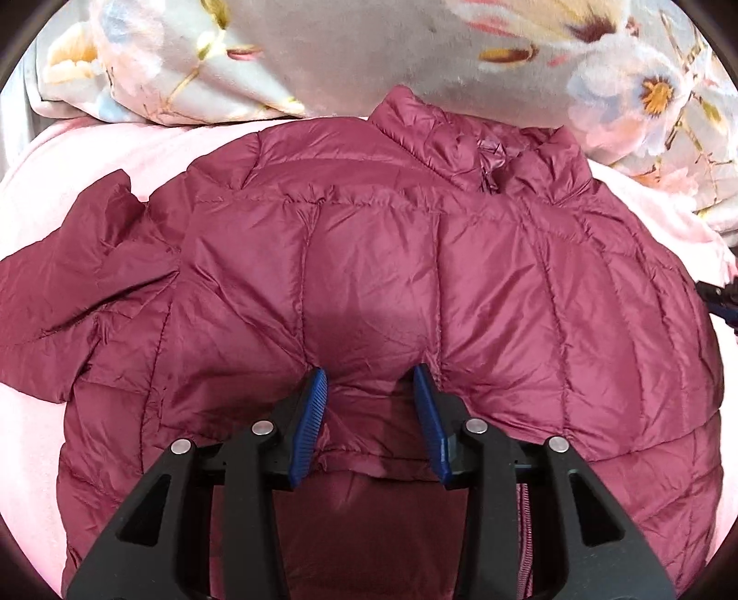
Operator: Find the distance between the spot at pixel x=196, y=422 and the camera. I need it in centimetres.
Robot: 9.0 cm.
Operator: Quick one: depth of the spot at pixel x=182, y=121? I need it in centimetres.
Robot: 23.7 cm.
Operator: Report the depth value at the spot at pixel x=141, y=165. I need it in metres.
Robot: 0.205 m.
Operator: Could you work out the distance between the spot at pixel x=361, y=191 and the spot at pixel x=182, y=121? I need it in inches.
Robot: 11.1 in.
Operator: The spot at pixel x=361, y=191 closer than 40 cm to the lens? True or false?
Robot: True.
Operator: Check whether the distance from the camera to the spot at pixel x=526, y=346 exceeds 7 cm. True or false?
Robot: True.
